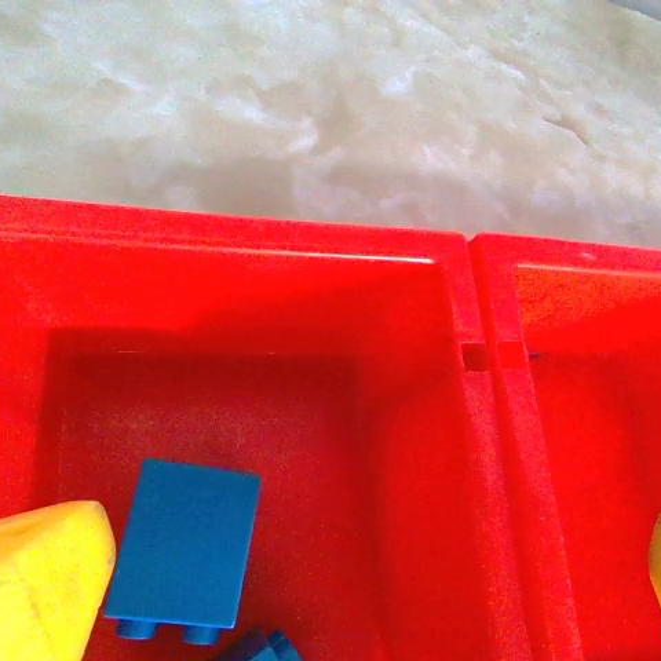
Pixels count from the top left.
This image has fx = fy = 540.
### What horizontal-and-vertical displacement aligns the gripper with the blue lego? Give it in cm.
5 centimetres to the left, 4 centimetres down

### Along the approach axis only, how far from the fingertips to the blue lego? Give it in cm.
~3 centimetres

